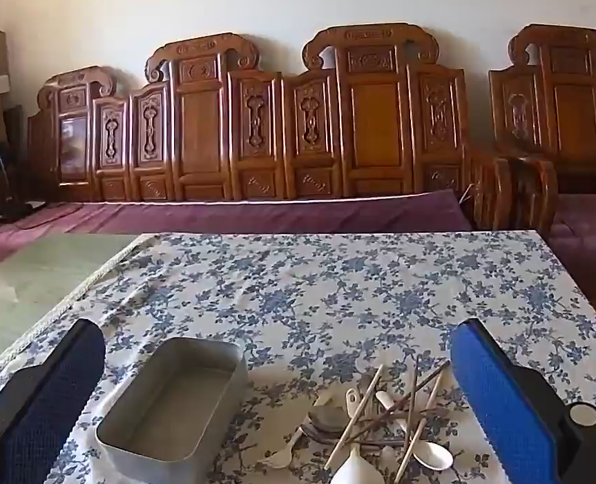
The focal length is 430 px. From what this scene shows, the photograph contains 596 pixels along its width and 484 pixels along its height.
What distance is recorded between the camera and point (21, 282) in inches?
33.39

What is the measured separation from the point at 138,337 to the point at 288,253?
14.89 inches

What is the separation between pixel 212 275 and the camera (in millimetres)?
843

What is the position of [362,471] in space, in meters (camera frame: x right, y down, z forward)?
(0.065, 0.227, 0.373)

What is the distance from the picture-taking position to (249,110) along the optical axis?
1606 mm

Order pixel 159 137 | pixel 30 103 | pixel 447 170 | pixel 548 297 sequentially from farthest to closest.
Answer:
pixel 30 103 → pixel 159 137 → pixel 447 170 → pixel 548 297

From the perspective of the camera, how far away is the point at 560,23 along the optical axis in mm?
1271

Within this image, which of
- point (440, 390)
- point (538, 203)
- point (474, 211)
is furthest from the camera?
point (474, 211)

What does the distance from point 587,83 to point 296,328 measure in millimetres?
1473

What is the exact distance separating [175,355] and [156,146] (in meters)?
1.362

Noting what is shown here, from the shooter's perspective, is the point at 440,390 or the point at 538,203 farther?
the point at 538,203

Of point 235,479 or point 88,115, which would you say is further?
point 88,115

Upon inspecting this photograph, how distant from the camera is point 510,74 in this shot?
1.362 meters

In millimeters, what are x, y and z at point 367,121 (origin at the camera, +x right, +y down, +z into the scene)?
(258, -442, 1515)

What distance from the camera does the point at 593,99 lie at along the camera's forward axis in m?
1.285

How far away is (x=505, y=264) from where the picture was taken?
0.767 metres

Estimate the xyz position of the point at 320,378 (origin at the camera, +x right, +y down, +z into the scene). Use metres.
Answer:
(0.030, 0.182, 0.545)

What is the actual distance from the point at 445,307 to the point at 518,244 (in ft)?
1.016

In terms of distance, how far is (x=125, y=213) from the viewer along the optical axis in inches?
63.27

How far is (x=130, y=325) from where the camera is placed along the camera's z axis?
683 mm

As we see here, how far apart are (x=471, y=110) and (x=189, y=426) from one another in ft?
4.876

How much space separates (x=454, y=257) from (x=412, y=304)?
7.80 inches

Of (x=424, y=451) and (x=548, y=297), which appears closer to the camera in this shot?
(x=424, y=451)
